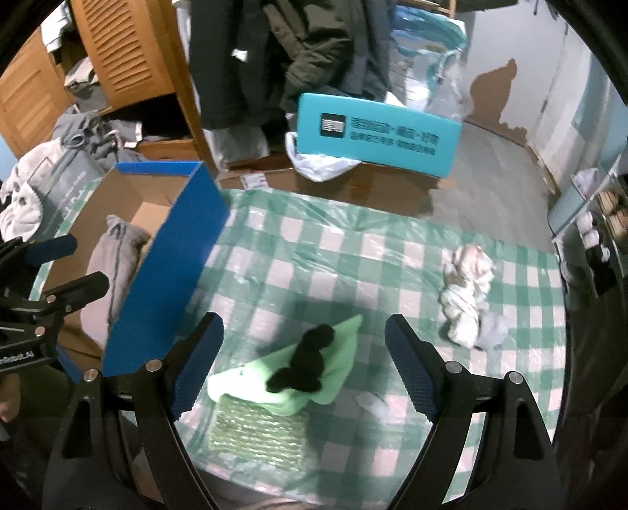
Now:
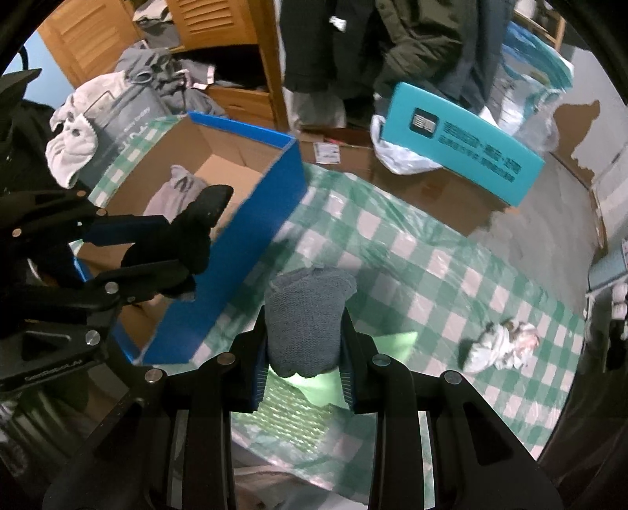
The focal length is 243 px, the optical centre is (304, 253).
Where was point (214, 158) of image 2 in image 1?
[145, 205]
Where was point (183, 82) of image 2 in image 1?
[114, 144]
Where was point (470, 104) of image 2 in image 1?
[373, 94]
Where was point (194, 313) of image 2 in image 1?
[138, 345]
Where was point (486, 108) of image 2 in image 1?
[389, 93]
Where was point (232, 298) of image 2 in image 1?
[177, 329]
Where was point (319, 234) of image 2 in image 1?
[246, 249]
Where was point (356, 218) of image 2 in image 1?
[279, 226]
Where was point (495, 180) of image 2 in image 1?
[417, 158]
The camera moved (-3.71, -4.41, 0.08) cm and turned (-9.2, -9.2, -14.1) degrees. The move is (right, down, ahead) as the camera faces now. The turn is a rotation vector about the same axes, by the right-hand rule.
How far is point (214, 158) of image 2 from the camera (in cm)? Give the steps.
Same point in image 1: (145, 205)
Lens distortion: too large to triangulate
Depth by eye ≈ 41.1 cm
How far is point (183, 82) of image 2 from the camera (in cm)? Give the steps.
Same point in image 1: (114, 144)
Lens distortion: too large to triangulate
Depth by eye ≈ 73.4 cm
